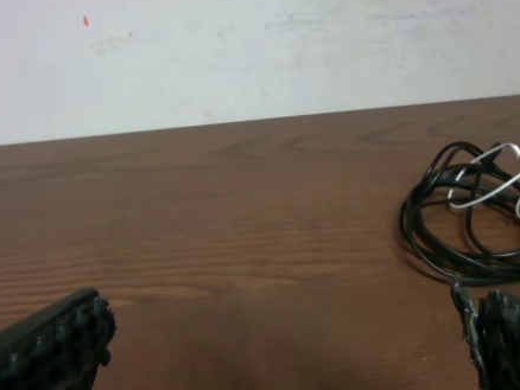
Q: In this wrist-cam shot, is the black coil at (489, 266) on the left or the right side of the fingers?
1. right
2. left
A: 1. right
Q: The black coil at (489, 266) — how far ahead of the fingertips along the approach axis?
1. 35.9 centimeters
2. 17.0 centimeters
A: 2. 17.0 centimeters
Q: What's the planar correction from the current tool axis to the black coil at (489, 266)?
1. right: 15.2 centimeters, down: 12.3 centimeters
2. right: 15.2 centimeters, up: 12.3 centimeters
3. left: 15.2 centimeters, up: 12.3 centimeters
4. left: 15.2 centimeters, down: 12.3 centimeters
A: 1. right: 15.2 centimeters, down: 12.3 centimeters
